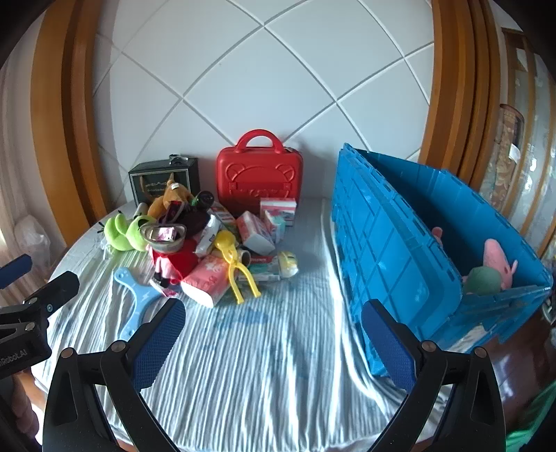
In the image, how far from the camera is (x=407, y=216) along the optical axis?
0.755ft

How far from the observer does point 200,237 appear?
0.513 meters

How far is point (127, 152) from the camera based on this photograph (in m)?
0.708

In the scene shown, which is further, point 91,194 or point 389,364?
point 91,194

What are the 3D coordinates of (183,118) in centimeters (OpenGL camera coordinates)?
(-34.2, 45.2, -66.8)

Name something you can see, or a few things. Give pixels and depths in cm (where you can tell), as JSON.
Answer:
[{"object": "blue crate", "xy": [400, 250], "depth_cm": 21.9}, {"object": "pink pig plush", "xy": [498, 259]}]

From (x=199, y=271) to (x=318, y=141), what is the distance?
0.642 meters

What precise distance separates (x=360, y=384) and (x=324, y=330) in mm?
144

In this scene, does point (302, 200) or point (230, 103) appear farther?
point (302, 200)

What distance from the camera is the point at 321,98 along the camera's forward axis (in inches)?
26.04

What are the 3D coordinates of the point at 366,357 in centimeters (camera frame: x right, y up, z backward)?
(18.2, -23.5, -34.7)

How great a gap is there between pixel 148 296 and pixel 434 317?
53.8 centimetres

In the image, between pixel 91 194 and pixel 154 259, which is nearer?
pixel 154 259

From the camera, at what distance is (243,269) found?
47.2 centimetres

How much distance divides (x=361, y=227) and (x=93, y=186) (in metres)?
1.010

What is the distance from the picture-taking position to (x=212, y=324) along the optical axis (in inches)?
16.22

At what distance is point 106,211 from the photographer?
0.752 meters

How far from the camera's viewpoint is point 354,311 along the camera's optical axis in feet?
1.175
